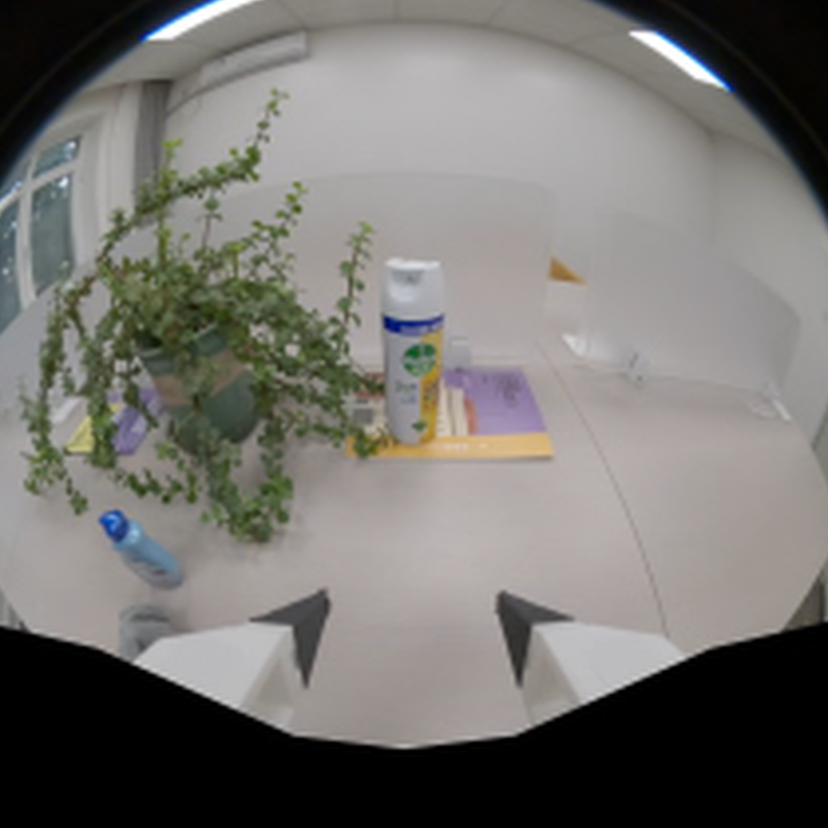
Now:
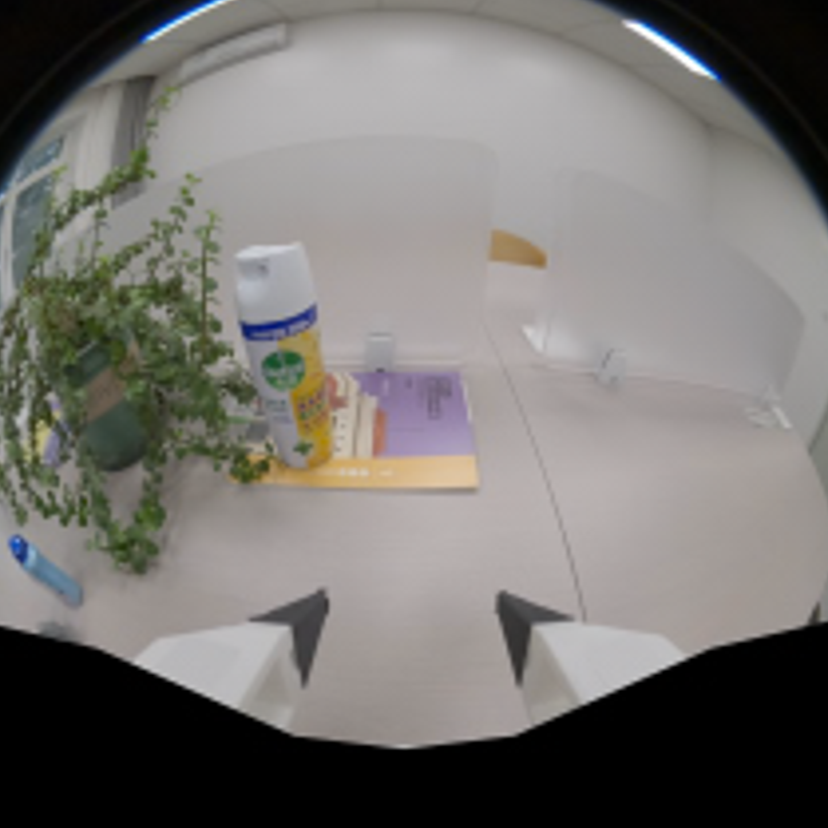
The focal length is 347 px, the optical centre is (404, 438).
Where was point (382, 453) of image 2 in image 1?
[476, 432]
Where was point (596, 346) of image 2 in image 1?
[626, 350]
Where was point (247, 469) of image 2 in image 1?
[367, 445]
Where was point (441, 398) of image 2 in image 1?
[513, 390]
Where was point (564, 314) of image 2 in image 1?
[602, 324]
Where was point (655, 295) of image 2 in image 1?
[671, 307]
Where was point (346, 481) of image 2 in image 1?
[452, 454]
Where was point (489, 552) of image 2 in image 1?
[569, 503]
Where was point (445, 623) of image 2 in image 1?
[547, 555]
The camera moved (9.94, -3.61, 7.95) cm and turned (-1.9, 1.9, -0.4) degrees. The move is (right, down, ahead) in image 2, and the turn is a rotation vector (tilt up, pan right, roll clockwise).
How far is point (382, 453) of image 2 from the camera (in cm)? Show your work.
Match in image 1: (476, 432)
Lens distortion: small
With the camera's turn undone = (476, 432) rotated by (1.9, -1.9, 0.4) degrees = (464, 421)
Shift in x = 464 - 382 = 82 px
Pixels from centre = 464 - 404 = 60 px
Depth = (focal length * move right - pixels from centre * move ahead) / shift = (347 * 9.94 - 60 * 7.95) / 82 = (3449.18 - 477) / 82 = 2972.18 / 82 = 36.2 cm
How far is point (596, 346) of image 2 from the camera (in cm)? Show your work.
Match in image 1: (626, 350)
Lens distortion: too large to triangulate
Depth ~ 44.1 cm
